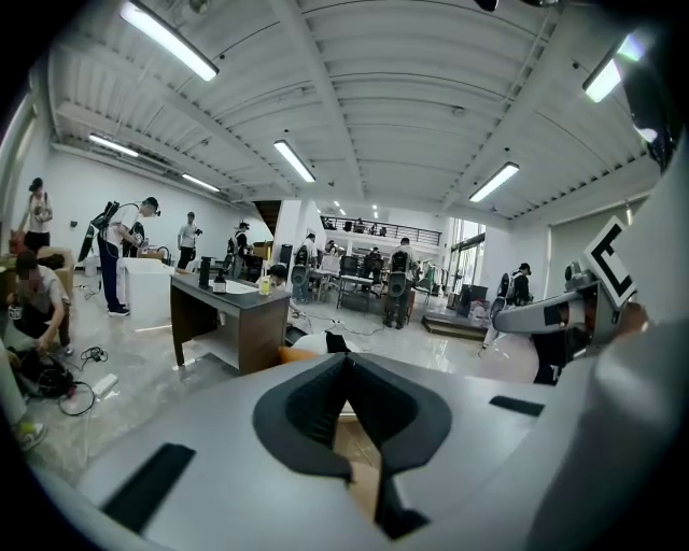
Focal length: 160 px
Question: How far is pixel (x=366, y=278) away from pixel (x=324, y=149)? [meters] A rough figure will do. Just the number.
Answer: 3.0

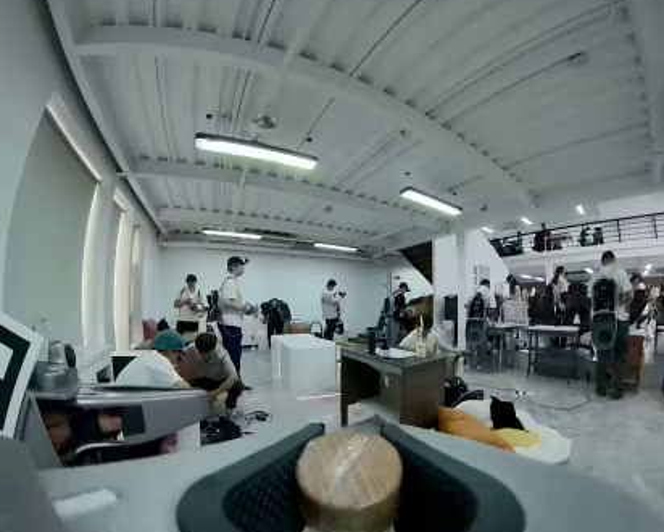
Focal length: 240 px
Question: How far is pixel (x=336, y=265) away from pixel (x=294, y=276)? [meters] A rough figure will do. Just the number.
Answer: 1.0

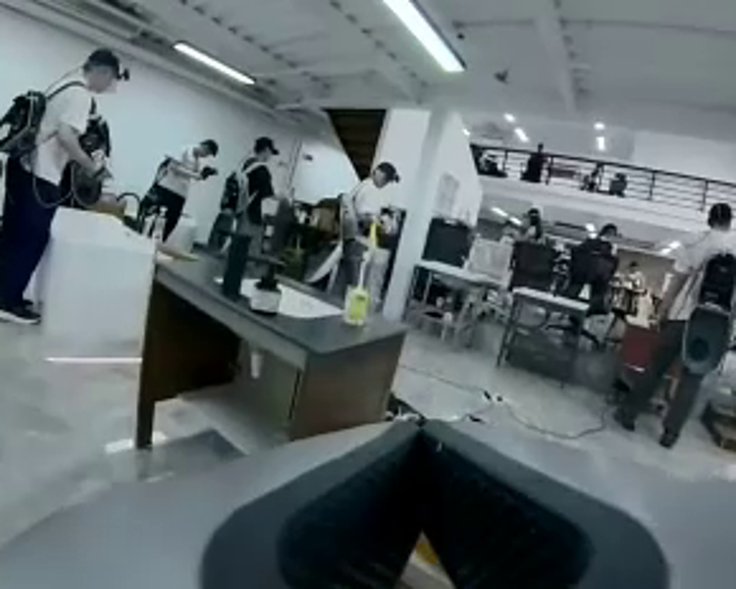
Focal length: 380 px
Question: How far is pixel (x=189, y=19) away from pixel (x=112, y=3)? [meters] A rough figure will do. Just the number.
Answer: 0.9

